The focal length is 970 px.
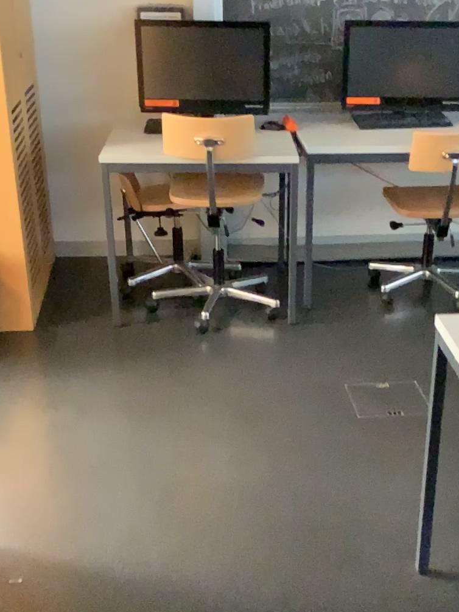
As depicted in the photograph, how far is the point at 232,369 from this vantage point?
3801mm

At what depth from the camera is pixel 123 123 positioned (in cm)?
507

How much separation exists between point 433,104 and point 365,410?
5.94 ft

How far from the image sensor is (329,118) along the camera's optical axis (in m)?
4.54

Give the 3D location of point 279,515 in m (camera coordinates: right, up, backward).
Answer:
(0.14, -0.61, -2.79)

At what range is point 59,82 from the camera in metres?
4.82

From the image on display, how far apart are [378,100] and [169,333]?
4.97 ft

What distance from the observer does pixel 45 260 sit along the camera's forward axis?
455 centimetres

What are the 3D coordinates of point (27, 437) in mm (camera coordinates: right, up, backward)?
(-674, -443, -3262)

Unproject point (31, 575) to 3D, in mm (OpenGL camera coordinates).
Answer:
(-521, -710, -2541)

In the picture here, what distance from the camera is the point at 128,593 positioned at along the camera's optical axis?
8.07ft

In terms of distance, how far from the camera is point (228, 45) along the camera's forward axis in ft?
14.4

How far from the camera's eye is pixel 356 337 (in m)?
4.12

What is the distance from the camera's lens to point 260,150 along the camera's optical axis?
4.08 meters
